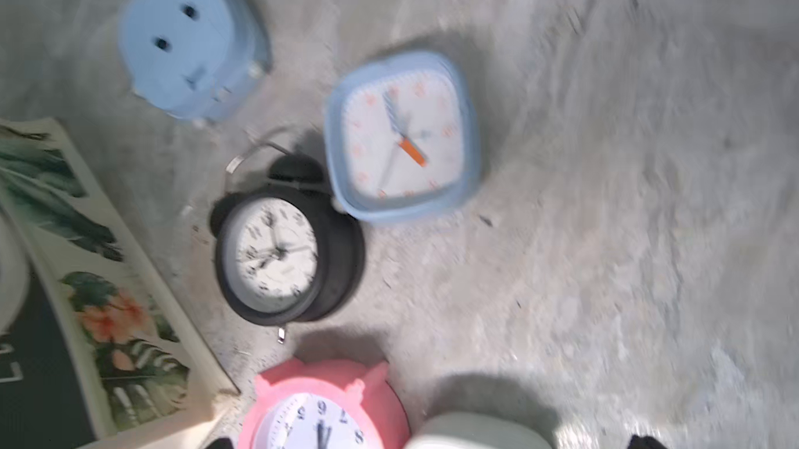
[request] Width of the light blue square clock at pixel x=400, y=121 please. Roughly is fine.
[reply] about 10 cm
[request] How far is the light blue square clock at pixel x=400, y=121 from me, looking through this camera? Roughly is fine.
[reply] about 25 cm
